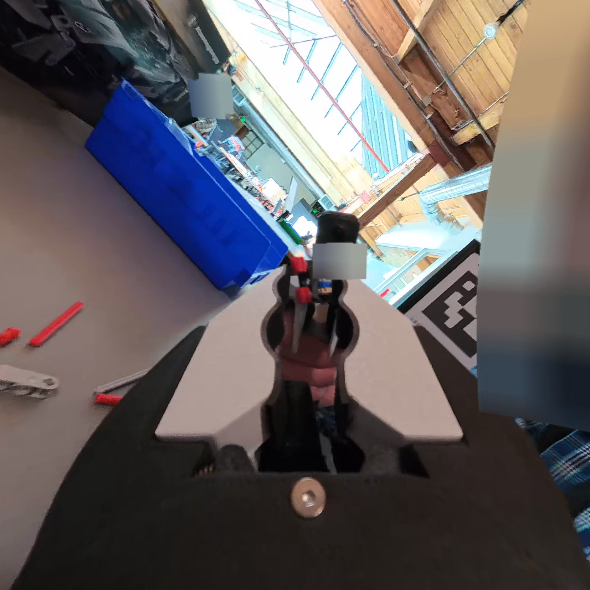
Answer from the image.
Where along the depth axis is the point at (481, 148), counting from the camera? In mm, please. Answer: ~3739 mm
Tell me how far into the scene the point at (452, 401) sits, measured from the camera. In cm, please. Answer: ~6.7 cm
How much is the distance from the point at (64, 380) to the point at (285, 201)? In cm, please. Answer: ~329.8 cm
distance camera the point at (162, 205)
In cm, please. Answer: ~40.4 cm
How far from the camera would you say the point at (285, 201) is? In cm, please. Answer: ~326.8 cm
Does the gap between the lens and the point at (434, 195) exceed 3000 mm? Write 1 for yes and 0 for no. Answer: 1
